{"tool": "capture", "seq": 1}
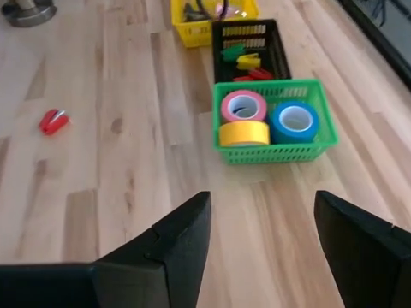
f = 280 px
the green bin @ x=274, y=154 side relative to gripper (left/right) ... Right.
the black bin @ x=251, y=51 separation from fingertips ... 44.4 cm.
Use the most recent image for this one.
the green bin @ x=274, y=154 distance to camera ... 35.7 cm.
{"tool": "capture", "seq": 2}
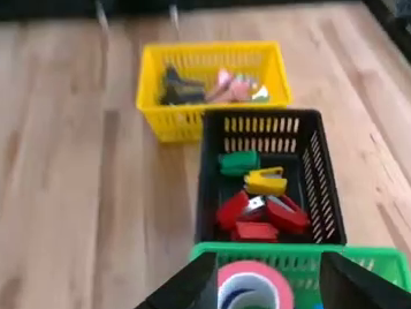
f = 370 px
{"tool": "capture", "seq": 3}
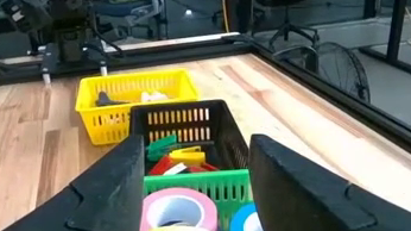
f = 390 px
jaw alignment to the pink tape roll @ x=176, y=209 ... Left: 0.2 cm, then down: 13.2 cm.
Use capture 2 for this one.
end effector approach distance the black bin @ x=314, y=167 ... 23.9 cm.
